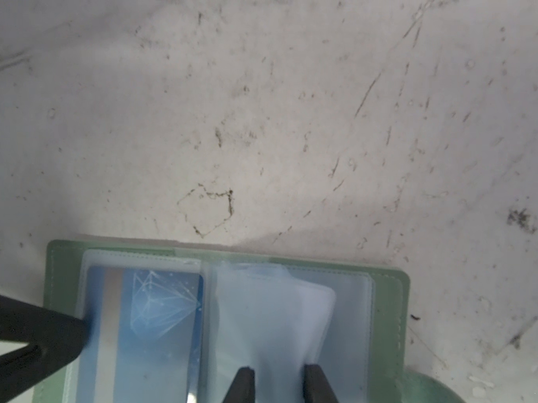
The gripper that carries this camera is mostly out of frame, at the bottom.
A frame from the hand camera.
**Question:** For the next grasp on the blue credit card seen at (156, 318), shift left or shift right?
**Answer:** Left

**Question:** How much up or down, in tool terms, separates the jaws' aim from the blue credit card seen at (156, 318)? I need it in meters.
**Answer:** 0.002 meters up

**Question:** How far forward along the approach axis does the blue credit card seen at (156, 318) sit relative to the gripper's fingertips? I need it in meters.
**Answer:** 0.027 meters

